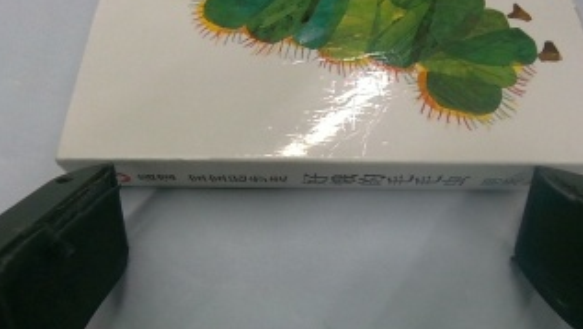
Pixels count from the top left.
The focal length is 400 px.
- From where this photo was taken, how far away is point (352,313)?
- Point (352,313) sits about 86 mm away.
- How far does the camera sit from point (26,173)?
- Close to 101 mm.
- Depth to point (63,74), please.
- Somewhere near 115 mm.
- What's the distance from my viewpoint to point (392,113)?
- Point (392,113) sits about 91 mm away.
